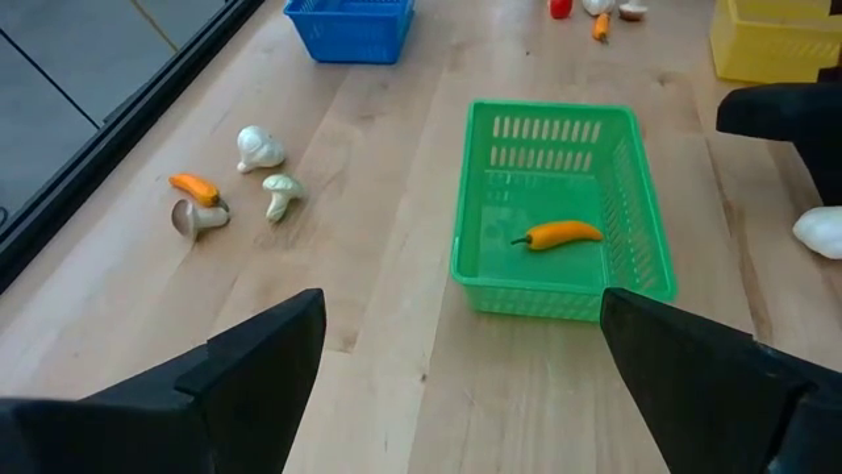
Q: To line up the gripper with the garlic bulb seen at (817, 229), which way, left or right, should the garlic bulb be moved in the camera's view?
A: left
Q: Starting at the garlic bulb in the picture, which horizontal direction leads away from the mushroom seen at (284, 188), right or left?
A: right
